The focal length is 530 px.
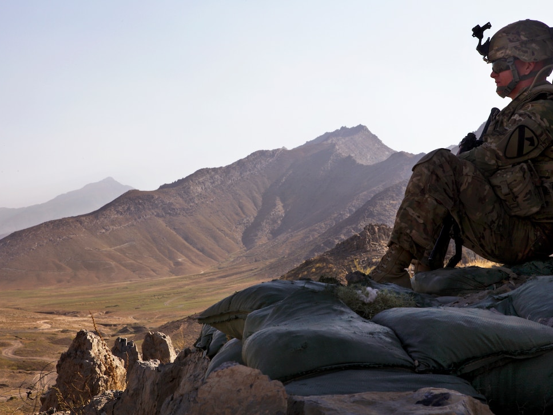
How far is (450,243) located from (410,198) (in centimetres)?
1339

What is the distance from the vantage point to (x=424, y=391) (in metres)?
1.34

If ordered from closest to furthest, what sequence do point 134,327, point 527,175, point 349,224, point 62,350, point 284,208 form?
point 527,175 < point 62,350 < point 134,327 < point 349,224 < point 284,208

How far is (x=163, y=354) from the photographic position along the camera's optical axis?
746 cm

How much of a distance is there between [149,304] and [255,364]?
36741mm

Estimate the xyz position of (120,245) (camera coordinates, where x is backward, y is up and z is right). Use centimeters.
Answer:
(-6337, -453, -1844)

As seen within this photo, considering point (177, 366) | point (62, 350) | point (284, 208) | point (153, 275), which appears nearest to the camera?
point (177, 366)

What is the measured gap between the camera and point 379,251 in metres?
13.9

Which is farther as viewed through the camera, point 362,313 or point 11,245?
point 11,245

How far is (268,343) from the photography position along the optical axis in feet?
5.68

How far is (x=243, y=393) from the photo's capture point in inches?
51.2

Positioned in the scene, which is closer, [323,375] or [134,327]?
[323,375]

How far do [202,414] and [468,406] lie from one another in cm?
63

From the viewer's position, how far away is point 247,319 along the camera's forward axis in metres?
2.21

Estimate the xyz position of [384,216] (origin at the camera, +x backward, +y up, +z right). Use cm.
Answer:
(-4434, -72, 900)

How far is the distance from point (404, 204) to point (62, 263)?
5948 centimetres

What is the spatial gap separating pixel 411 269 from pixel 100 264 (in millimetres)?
53157

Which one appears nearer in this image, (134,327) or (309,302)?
(309,302)

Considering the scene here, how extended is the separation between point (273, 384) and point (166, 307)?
3462 cm

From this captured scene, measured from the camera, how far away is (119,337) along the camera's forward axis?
723 centimetres

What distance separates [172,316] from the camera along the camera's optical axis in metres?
29.1

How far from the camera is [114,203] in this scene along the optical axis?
233 feet

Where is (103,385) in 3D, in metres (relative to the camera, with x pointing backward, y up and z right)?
(-5.61, -1.86, -1.81)
